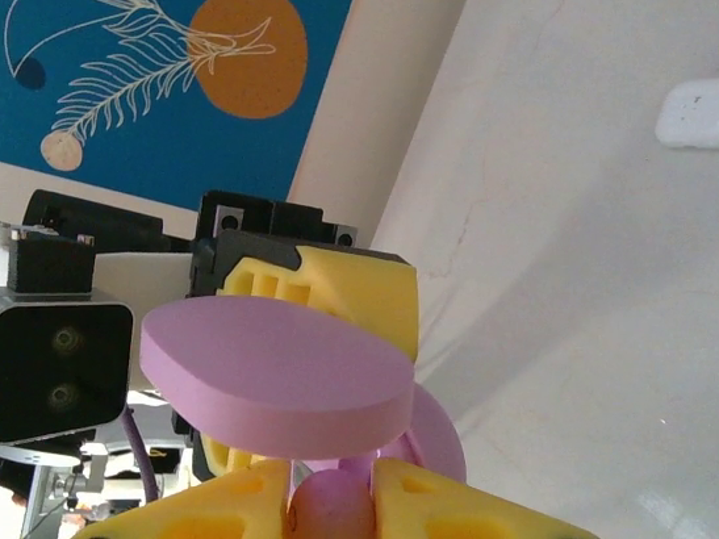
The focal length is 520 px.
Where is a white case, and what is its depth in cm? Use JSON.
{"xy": [703, 113], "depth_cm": 33.5}
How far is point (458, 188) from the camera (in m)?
0.601
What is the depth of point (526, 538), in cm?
6.3
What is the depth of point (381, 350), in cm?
9.2
